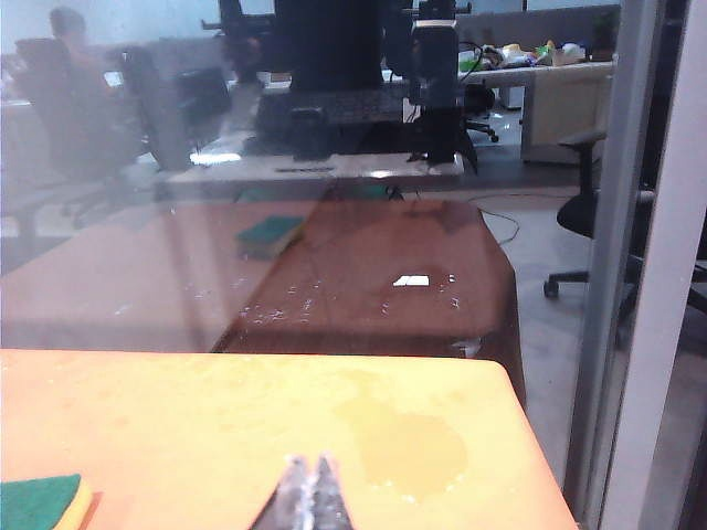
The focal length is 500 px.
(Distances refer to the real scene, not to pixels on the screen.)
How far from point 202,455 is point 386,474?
0.479 feet

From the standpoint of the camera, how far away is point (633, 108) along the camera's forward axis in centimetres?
45.0

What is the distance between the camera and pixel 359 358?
50.4 cm

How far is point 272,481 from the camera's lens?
369 mm

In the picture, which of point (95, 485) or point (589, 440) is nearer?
point (95, 485)

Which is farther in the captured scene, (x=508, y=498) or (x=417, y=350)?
(x=417, y=350)

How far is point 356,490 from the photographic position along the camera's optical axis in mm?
357

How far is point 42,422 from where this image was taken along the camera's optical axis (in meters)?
0.446

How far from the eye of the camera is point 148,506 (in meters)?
0.357

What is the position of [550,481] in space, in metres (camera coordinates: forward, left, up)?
(0.358, -0.135, -0.155)

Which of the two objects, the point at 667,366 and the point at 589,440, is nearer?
the point at 667,366

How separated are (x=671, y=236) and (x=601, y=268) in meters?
0.143

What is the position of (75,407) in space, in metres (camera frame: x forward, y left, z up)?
(0.461, 0.260, -0.132)

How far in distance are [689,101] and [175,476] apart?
45.4 cm

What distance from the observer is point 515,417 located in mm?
415

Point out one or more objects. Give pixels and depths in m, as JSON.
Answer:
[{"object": "faint darker blotch", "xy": [402, 442], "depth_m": 0.398}, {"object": "sponge", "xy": [43, 502], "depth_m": 0.329}]

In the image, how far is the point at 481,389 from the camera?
45.1 cm

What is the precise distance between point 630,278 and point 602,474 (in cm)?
25.3
